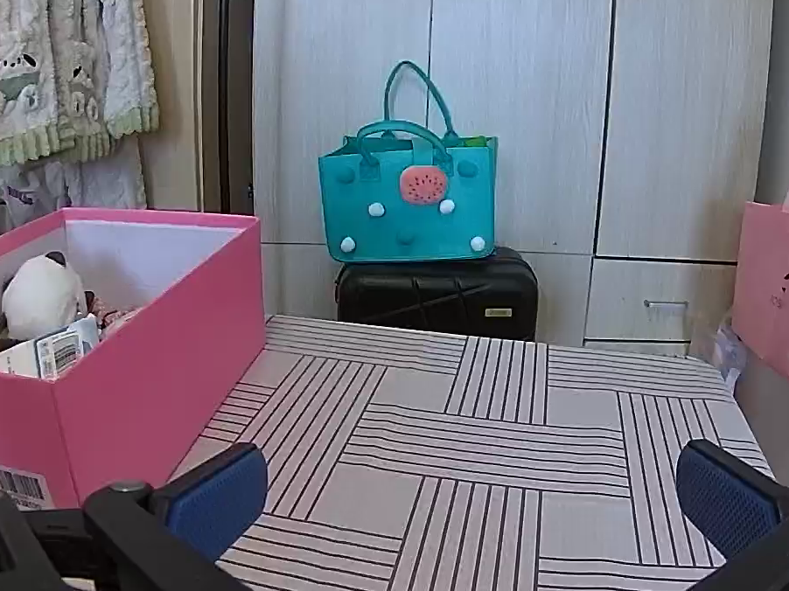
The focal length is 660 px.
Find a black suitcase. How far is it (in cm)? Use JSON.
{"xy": [462, 297], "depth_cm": 112.7}
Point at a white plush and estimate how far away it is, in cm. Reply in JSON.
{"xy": [44, 293], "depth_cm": 41.4}
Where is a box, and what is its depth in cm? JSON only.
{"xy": [127, 412], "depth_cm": 30.2}
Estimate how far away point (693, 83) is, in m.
1.220
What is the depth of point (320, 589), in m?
0.292
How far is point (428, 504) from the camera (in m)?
0.361
